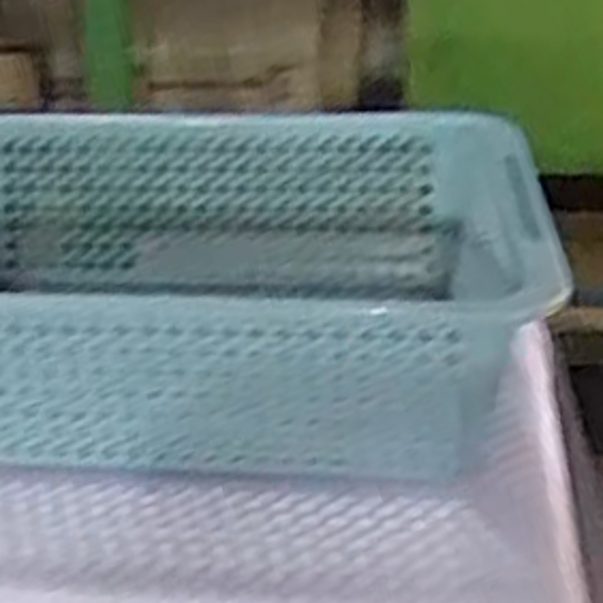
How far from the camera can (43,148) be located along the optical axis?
91.7cm

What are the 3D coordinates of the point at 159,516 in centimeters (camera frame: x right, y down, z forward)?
(-7.4, 11.1, 69.6)

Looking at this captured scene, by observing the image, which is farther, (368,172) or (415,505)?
(368,172)

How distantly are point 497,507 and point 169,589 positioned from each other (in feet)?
0.565

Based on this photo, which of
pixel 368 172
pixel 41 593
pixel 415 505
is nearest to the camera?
pixel 41 593

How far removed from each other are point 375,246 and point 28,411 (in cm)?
30.1

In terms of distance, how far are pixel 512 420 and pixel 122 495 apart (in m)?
0.205

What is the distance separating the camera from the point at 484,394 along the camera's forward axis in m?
0.691

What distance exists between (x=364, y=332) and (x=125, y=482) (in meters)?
0.159

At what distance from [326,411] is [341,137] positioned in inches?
10.20

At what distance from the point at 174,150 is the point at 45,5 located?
1.240 m

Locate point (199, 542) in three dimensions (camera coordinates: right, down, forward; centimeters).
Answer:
(-5.1, 12.1, 67.6)

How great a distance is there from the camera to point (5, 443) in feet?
2.332

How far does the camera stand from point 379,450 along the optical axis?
2.378 feet

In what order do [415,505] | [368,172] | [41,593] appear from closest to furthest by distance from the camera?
[41,593] → [415,505] → [368,172]

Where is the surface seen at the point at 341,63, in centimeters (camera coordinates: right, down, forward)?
(6.1, -37.3, 210.9)

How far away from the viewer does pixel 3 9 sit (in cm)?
195.6

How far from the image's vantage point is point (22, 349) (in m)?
0.674

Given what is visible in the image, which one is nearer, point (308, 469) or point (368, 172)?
point (308, 469)

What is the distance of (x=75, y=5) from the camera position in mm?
2094

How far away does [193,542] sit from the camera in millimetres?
678

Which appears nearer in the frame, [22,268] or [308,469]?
[308,469]

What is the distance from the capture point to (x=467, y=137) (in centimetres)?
87.7
